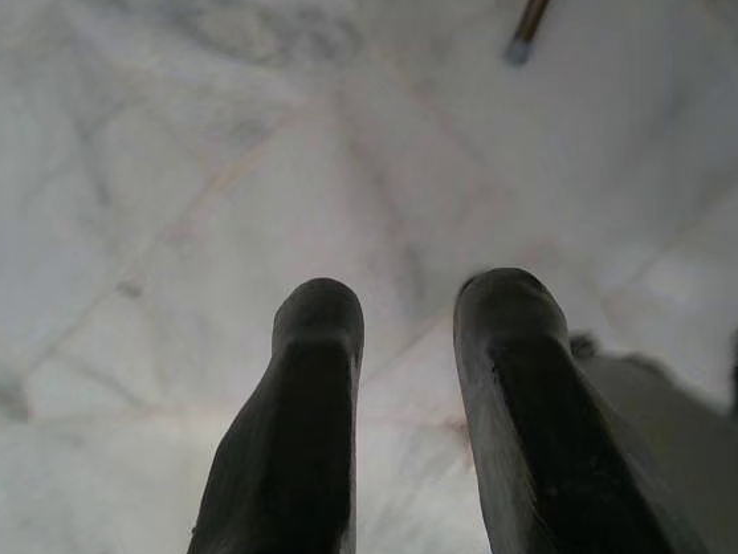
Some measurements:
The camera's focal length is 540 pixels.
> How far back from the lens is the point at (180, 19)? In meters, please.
The depth is 0.630 metres.
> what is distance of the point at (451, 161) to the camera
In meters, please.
It's about 0.602 metres away.
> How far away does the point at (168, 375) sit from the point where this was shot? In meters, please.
Maybe 0.662 metres.
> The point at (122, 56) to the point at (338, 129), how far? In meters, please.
It comes to 0.275 metres.
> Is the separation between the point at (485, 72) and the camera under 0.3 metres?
no
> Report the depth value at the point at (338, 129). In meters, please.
The camera is 0.615 metres from the point at (338, 129).
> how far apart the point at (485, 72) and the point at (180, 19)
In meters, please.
~0.356 metres
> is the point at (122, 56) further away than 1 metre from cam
no
